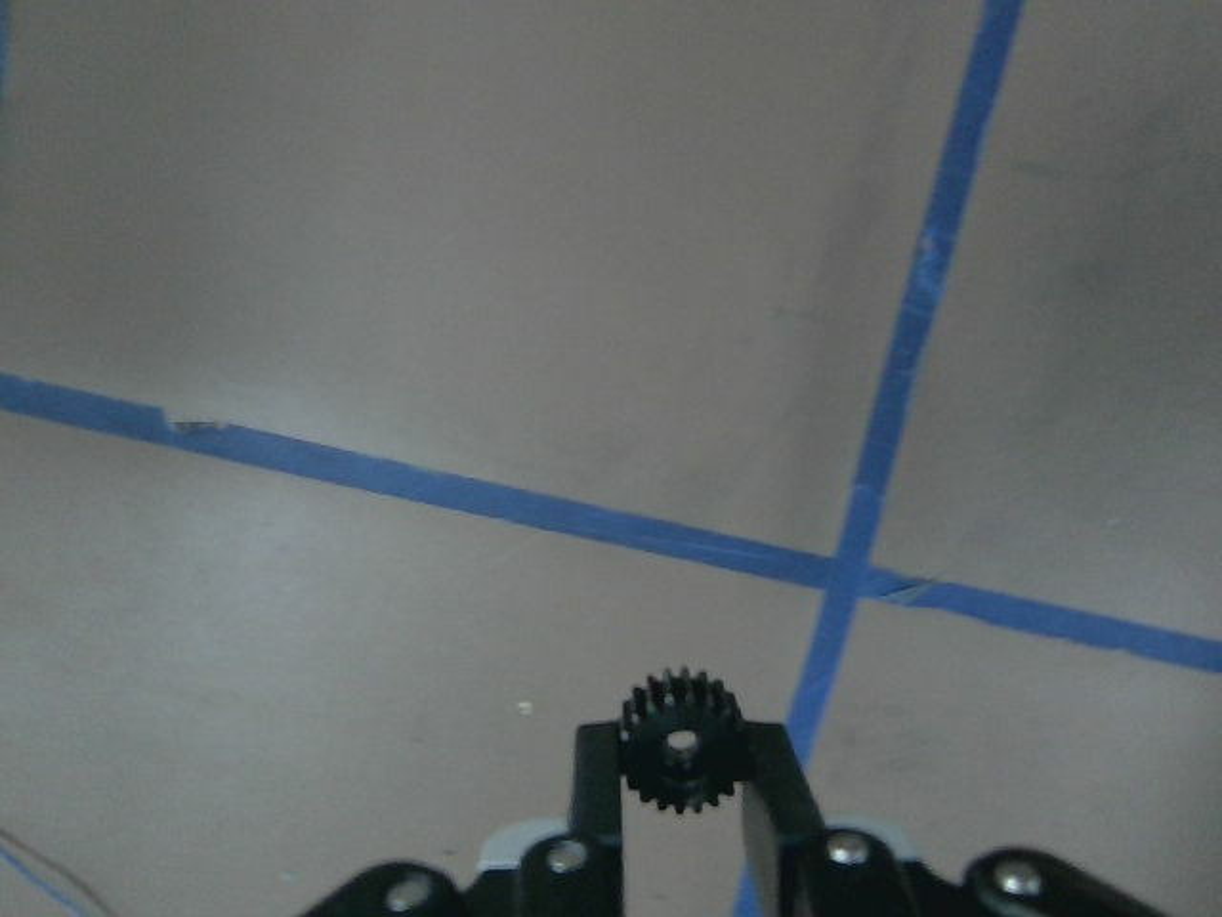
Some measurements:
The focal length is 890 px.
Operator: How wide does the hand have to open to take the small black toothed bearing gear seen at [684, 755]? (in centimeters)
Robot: 2.0 cm
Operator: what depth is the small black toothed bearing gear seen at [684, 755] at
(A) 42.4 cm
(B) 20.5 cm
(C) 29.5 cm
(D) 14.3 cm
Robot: D
